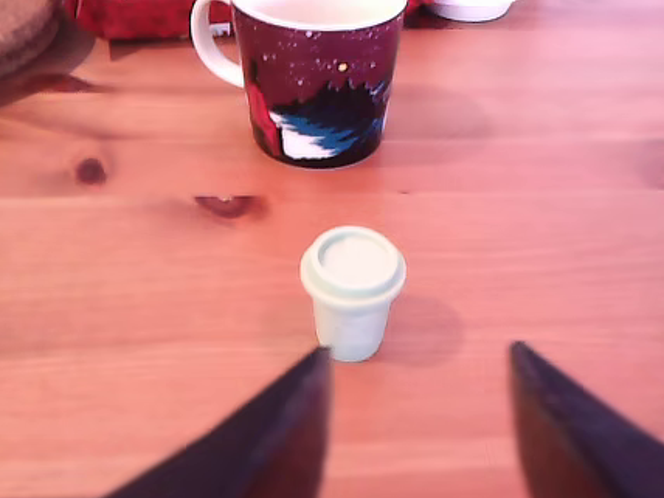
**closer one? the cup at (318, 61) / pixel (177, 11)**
the cup at (318, 61)

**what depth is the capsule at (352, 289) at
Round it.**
9 inches

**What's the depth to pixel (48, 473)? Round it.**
9 inches

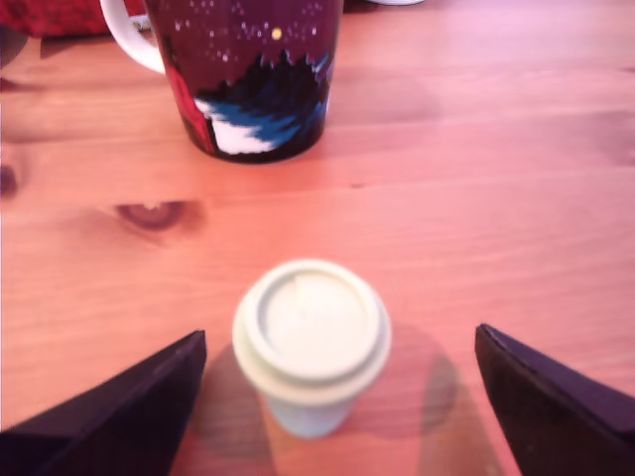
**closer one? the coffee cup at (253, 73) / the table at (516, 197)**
the coffee cup

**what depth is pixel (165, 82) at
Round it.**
10 inches

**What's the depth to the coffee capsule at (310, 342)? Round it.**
4 inches

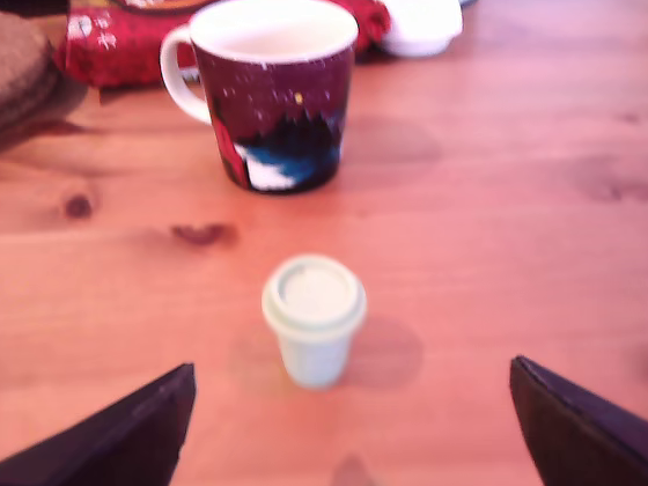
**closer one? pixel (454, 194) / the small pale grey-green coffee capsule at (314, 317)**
the small pale grey-green coffee capsule at (314, 317)

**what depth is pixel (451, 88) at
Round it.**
16 inches

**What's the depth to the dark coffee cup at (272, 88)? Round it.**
10 inches

